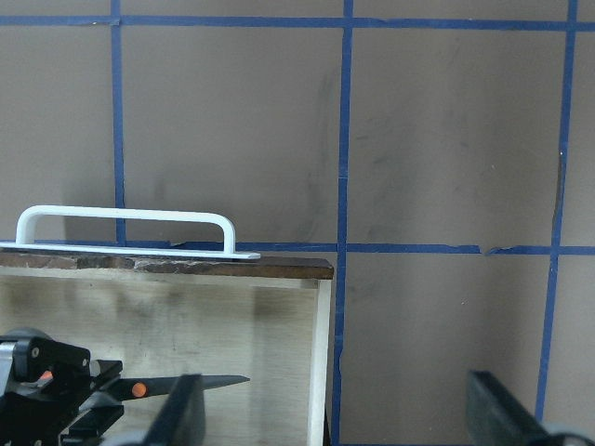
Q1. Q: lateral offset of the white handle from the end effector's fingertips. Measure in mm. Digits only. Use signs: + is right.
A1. -221

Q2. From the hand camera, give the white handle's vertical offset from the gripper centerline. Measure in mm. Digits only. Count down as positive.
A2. -44

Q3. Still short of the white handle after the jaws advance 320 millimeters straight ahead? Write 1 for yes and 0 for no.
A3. 0

